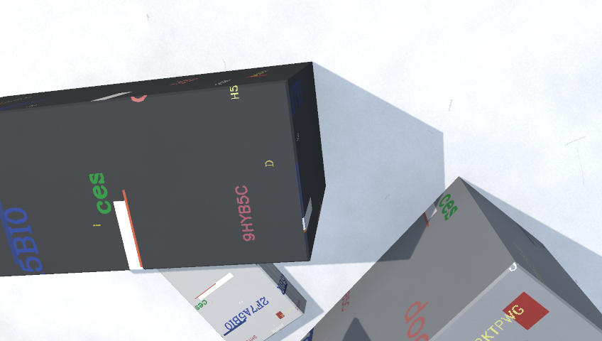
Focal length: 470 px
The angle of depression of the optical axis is 72 deg.
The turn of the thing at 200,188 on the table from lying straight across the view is 7 deg.
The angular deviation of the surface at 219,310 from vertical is 90 deg.
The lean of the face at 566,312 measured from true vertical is 90 deg.
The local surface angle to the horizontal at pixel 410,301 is 90 deg.
